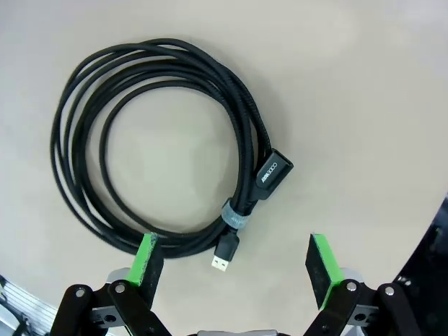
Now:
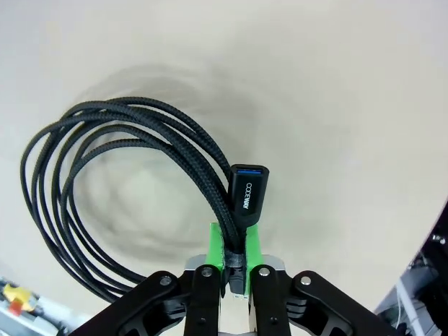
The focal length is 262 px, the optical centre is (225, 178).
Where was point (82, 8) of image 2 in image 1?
[136, 7]
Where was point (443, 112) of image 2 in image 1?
[430, 160]
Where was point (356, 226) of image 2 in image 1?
[343, 251]
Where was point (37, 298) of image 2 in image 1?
[2, 284]
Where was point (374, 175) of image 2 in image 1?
[365, 207]
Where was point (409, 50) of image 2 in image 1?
[411, 105]
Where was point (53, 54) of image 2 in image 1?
[95, 44]
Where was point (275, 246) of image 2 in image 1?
[269, 261]
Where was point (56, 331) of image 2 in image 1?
[17, 323]
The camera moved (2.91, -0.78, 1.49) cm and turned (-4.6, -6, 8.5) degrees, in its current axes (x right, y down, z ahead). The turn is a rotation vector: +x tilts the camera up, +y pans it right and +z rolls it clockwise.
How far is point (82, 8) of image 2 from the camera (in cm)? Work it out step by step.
Match in image 1: (136, 7)
Lens distortion: too large to triangulate
Depth ~ 12.2 cm
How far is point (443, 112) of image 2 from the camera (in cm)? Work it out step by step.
Match in image 1: (430, 160)
Lens distortion: too large to triangulate
Depth ~ 13.4 cm
